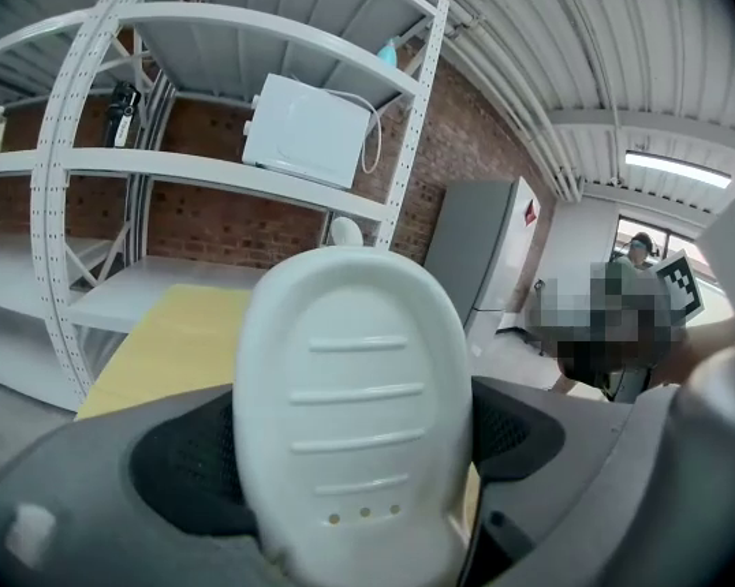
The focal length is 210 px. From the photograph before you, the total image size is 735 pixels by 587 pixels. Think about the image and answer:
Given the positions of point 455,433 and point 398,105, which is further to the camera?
point 398,105

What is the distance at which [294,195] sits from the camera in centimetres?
44.5

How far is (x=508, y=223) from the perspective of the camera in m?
1.041

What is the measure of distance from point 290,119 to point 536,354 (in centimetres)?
392.6

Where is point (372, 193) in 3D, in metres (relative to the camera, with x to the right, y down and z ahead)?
(0.036, -0.630, 1.213)

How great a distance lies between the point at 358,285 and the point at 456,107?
1.997m

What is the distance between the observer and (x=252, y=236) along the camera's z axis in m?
0.972

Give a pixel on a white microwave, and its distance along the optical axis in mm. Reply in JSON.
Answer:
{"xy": [312, 133], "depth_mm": 418}

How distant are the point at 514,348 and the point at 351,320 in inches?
139.36

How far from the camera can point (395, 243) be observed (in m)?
1.454

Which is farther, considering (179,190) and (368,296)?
(179,190)

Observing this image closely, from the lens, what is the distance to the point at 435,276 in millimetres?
1459

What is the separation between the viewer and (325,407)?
0.070m

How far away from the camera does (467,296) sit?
126.4 centimetres

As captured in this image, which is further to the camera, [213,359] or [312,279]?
[213,359]

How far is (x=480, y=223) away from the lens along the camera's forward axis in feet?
3.887

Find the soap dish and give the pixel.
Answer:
[354,417]

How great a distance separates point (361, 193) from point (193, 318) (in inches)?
44.64

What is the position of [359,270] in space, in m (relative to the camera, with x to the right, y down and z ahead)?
(-0.003, -0.008, 0.076)
